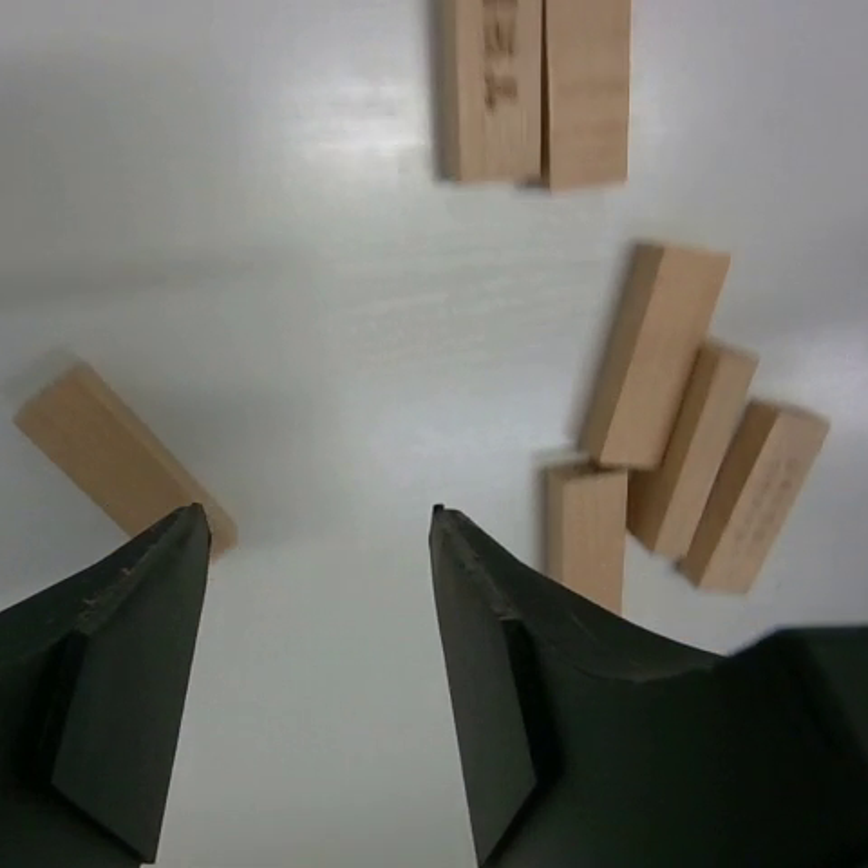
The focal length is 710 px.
Q: Scanning the image column by column from left to right, which do you reach first, the matching wooden block at [586, 496] or the light tan rectangular wooden block at [76, 420]?
A: the light tan rectangular wooden block
Q: To push the light tan rectangular wooden block at [76, 420] off the farther of the photo's left and right edges, which side of it do I poke, left or right?
A: left
